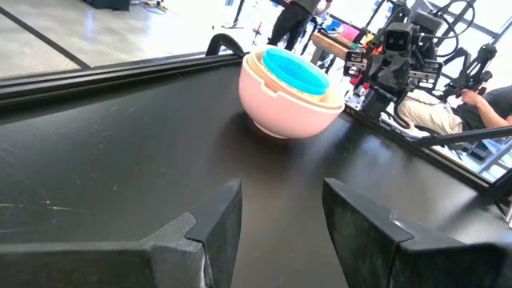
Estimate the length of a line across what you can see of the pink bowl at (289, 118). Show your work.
Real span ≈ 15.2 cm
Opposite edges: (238, 83), (323, 128)
Span in pixels = √((323 − 238)² + (128 − 83)²) = 96 px
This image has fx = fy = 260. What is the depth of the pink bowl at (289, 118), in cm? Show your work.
Depth = focal length × real span / span in pixels = 260 × 15.2 / 96 = 41.2 cm
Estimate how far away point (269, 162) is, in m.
0.39
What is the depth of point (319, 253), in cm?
28.5
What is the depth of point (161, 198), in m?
0.26
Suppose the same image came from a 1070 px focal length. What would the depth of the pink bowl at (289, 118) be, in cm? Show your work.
Depth = focal length × real span / span in pixels = 1070 × 15.2 / 96 = 169.4 cm
